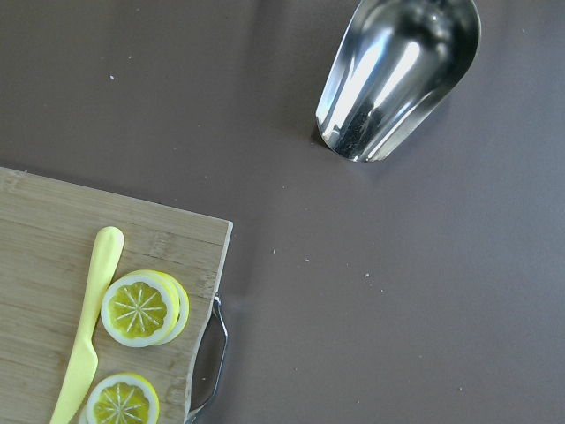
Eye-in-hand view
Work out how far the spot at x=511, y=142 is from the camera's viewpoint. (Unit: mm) 345mm
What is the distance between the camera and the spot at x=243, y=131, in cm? 35.2cm
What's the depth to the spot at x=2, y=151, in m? 0.357m
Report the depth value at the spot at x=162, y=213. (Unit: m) 0.336m
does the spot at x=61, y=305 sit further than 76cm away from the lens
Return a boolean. false
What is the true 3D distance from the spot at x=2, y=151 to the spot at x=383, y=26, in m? 0.340m
